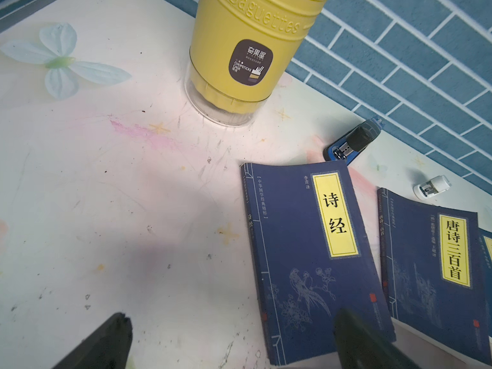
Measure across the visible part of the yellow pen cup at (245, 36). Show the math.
Real span ≈ 10.0 cm
Opposite edges: (198, 7), (288, 62)
Span in the image = √((288 − 198)² + (62 − 7)²) = 105 px
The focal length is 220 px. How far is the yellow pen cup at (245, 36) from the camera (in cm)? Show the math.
Distance from the camera = focal length × real span ÷ span in the image = 220 × 10.0 ÷ 105 = 21.0 cm
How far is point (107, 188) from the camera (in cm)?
19.7
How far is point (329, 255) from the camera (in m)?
0.231
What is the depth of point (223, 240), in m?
0.214
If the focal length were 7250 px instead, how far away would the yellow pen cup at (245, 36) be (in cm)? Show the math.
Distance from the camera = focal length × real span ÷ span in the image = 7250 × 10.0 ÷ 105 = 690.5 cm
